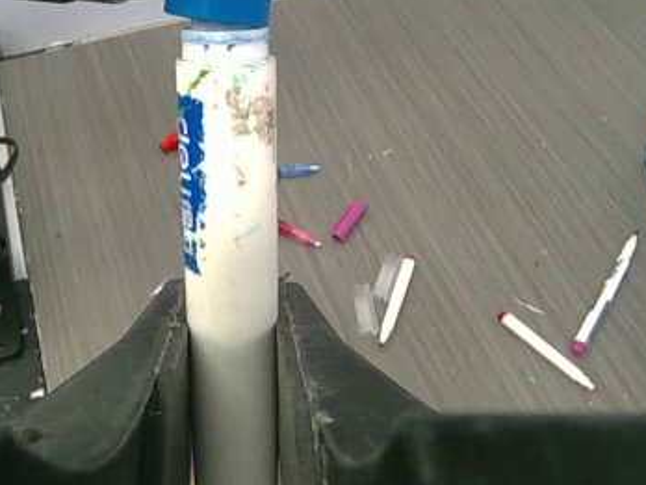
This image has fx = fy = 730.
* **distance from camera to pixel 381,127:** 69.3 centimetres.
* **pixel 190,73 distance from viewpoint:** 10.1 centimetres.
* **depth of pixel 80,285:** 57.7 centimetres.
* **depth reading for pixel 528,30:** 78.1 centimetres.
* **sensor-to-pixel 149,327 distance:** 11.1 centimetres.
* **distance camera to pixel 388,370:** 55.4 centimetres.
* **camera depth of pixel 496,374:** 55.9 centimetres.
